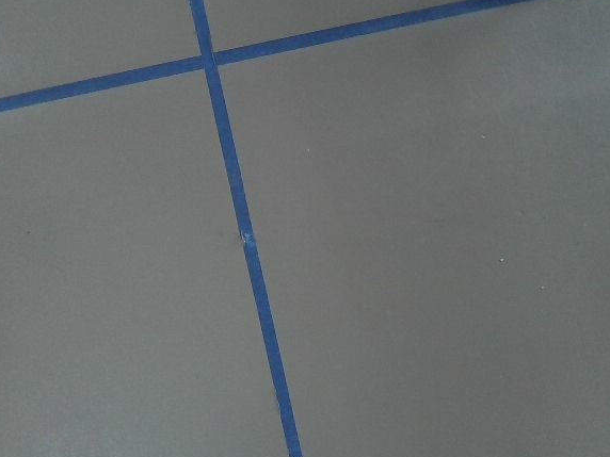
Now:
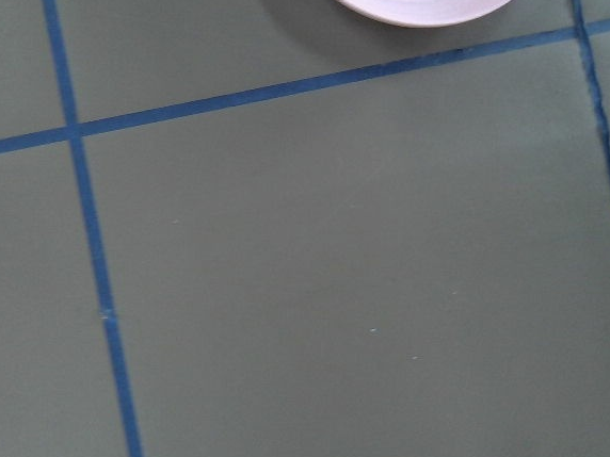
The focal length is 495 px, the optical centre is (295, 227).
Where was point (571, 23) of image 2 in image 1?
out of view
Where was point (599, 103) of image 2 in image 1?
out of view
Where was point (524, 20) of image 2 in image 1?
out of view
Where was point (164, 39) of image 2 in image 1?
out of view
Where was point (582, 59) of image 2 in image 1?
out of view
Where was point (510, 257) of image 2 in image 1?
out of view
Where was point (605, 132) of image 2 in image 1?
out of view
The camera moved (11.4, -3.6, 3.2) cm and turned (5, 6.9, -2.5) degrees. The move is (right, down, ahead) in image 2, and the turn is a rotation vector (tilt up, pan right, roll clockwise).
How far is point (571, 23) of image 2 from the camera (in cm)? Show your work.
Same point in image 1: out of view, so can't triangulate
Depth by eye ≈ 40.1 cm
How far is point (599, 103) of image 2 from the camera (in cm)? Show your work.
Same point in image 1: out of view, so can't triangulate
Depth by eye ≈ 40.2 cm
